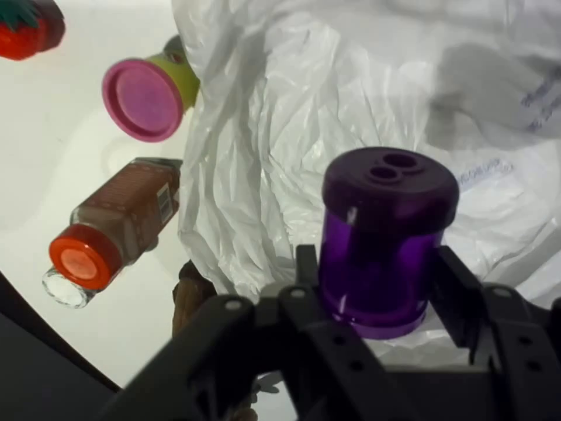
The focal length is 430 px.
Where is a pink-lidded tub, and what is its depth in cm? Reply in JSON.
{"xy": [145, 99], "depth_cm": 26.2}
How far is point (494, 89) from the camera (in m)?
0.25
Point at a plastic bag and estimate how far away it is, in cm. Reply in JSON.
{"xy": [306, 87], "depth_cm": 27.1}
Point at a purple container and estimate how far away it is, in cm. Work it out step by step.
Position in the image: (376, 264)
Endpoints: (323, 228), (432, 255)
Size in pixels = √((432 - 323)² + (255 - 228)²) = 112 px
Actual size ≈ 3.7 cm
Distance = focal length · actual size / size in pixels = 430 · 3.7 / 112 = 14.2 cm
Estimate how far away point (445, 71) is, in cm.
25.0
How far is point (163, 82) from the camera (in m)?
0.25
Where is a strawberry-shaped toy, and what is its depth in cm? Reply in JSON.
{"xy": [7, 34], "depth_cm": 27.5}
